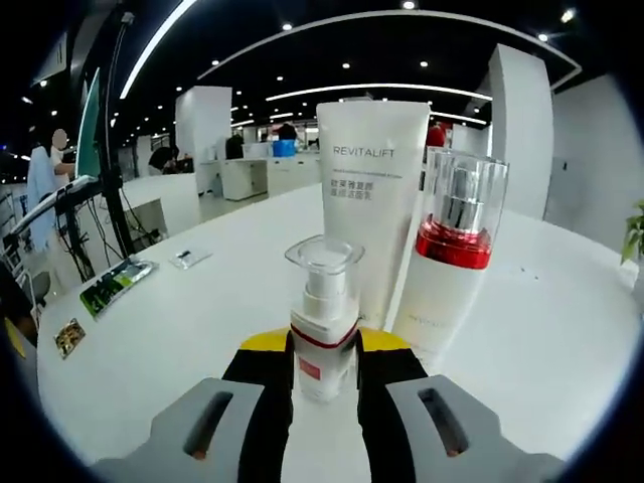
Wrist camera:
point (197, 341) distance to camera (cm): 16.1
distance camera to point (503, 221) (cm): 49.7
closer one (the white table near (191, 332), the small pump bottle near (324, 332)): small pump bottle
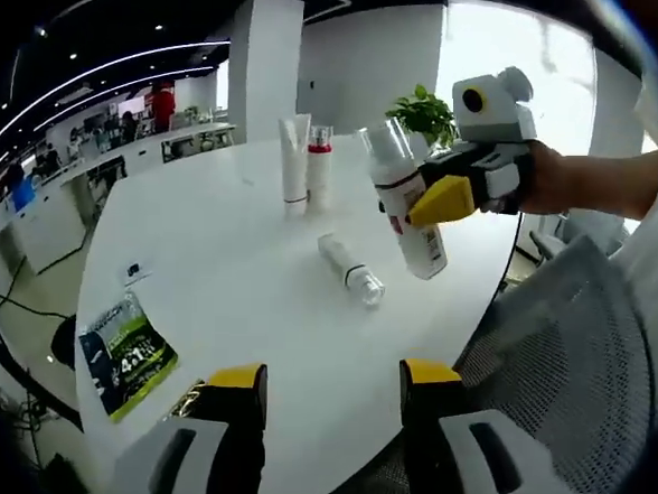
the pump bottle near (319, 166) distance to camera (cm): 40.0
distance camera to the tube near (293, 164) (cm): 36.7
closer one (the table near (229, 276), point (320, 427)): point (320, 427)
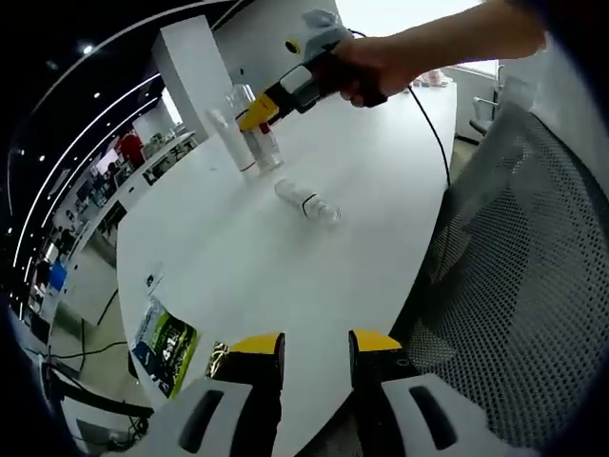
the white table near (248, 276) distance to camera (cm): 24.1
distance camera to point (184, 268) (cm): 28.5
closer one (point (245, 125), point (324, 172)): point (245, 125)
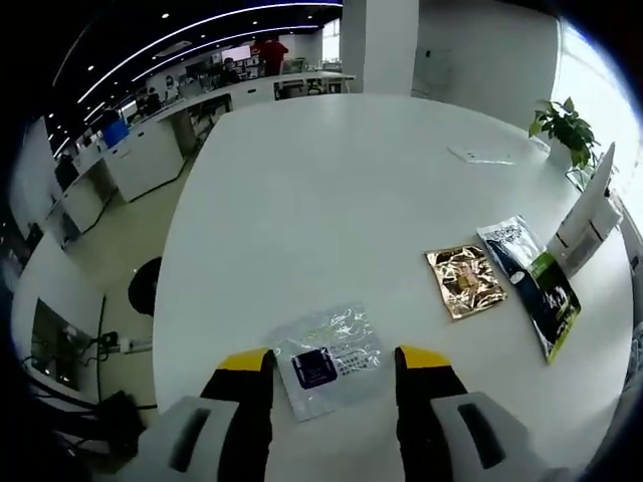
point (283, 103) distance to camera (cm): 54.0
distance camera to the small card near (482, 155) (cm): 32.8
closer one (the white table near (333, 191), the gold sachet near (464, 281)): gold sachet
